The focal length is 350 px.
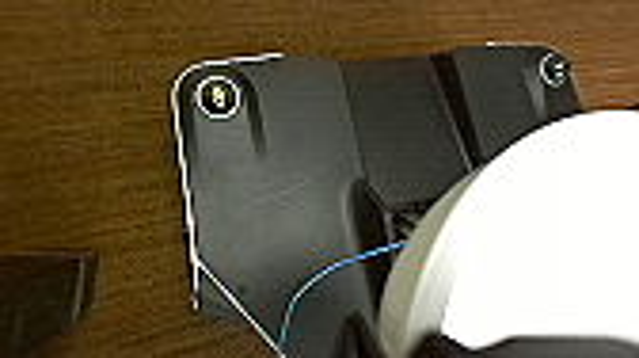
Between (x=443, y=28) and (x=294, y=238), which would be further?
(x=443, y=28)

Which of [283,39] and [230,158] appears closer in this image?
[230,158]

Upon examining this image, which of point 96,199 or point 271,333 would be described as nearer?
point 271,333

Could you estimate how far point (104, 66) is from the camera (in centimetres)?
56.3

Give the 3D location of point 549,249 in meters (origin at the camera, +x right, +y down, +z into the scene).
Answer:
(0.091, 0.028, 0.137)

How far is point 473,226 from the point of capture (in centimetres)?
12.3

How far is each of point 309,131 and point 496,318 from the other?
13.96 inches

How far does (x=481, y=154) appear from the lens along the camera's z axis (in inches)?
20.42

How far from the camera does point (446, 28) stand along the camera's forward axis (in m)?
0.659

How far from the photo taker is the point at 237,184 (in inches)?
16.69

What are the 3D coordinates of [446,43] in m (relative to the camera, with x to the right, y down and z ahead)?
(0.238, -0.252, 0.644)

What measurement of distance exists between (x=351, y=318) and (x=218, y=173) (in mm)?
339

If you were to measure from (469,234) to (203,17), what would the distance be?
2.028 ft

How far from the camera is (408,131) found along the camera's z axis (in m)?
0.534

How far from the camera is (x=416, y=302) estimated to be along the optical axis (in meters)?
0.116

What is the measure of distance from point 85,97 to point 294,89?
0.357m

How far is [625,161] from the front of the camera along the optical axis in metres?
0.133

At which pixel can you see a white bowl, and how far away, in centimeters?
[534,238], 13.6 centimeters
